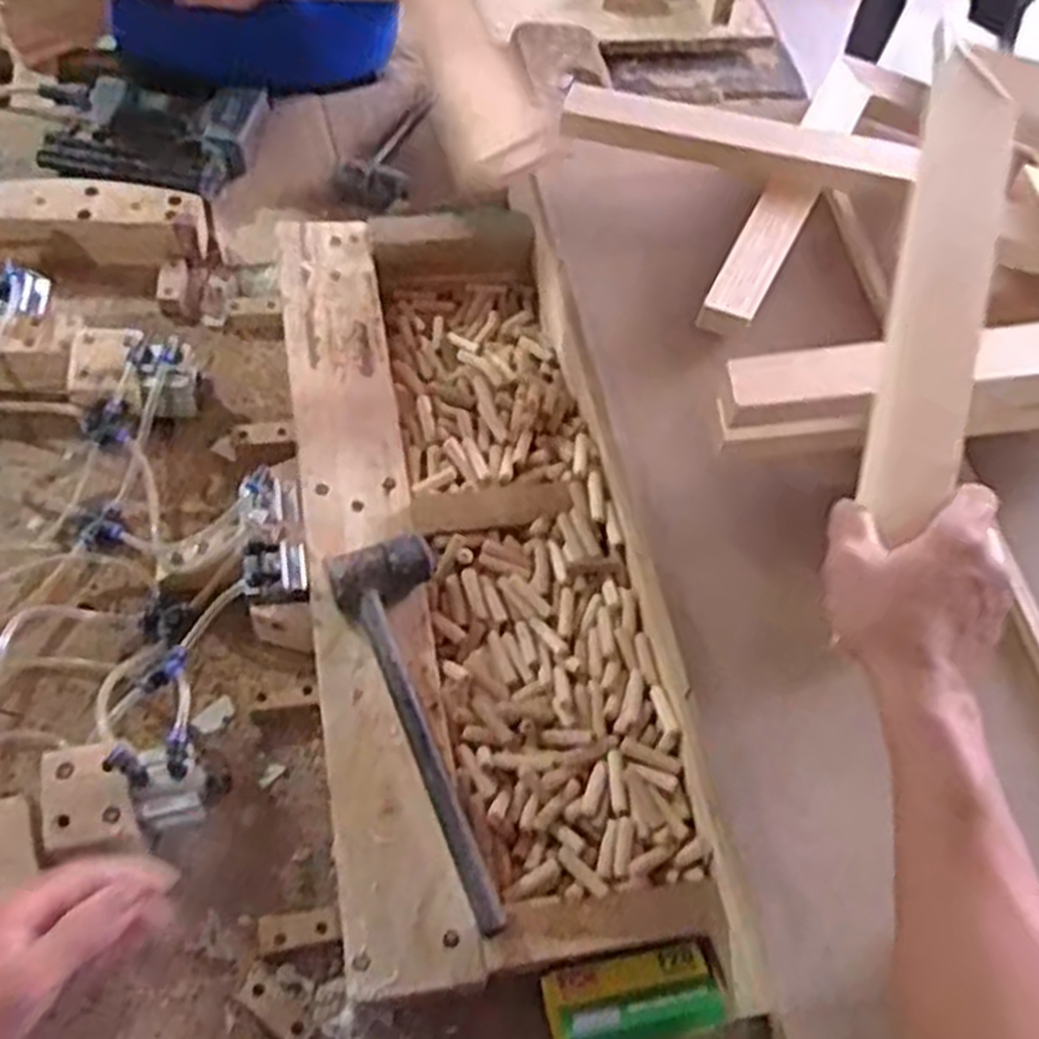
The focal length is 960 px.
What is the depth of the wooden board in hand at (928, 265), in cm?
61.7
